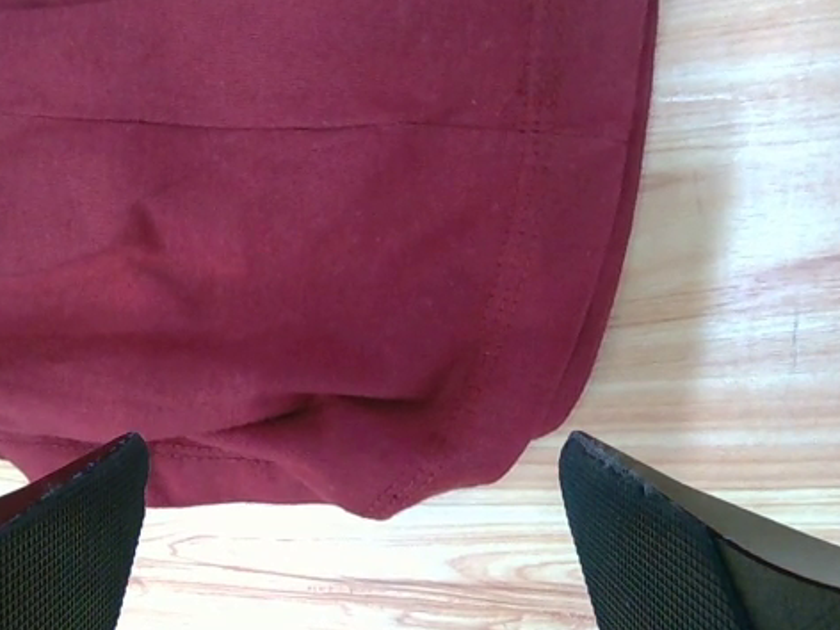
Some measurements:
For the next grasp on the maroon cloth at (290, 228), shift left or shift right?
left
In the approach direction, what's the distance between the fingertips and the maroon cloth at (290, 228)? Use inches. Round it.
3
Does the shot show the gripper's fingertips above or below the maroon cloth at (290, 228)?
below
